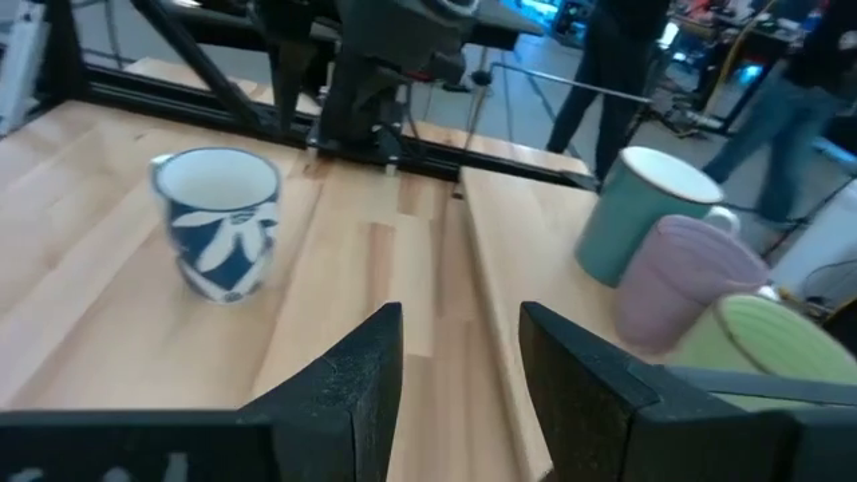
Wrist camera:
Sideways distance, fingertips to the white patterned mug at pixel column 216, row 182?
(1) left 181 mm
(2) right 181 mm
1
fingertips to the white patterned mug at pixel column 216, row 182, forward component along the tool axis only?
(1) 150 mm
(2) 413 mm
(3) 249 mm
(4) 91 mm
3
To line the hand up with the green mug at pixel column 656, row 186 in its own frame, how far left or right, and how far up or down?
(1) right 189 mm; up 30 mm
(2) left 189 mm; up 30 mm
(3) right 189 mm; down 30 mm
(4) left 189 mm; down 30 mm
3
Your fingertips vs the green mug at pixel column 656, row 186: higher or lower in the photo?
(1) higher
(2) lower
2
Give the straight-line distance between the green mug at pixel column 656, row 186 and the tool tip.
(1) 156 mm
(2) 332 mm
2
